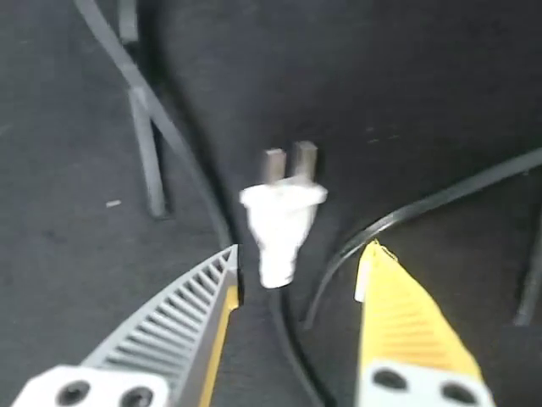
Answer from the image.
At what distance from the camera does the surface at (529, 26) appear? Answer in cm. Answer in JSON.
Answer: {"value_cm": 11.2}
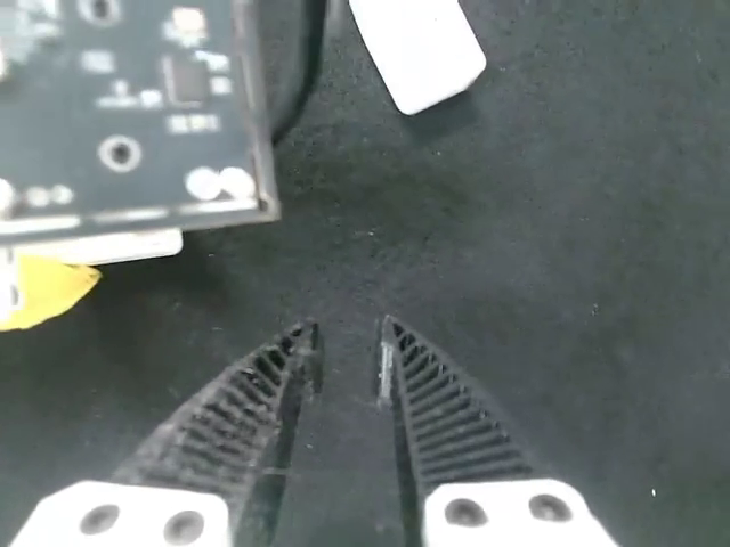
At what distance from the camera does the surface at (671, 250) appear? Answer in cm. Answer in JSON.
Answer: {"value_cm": 21.1}
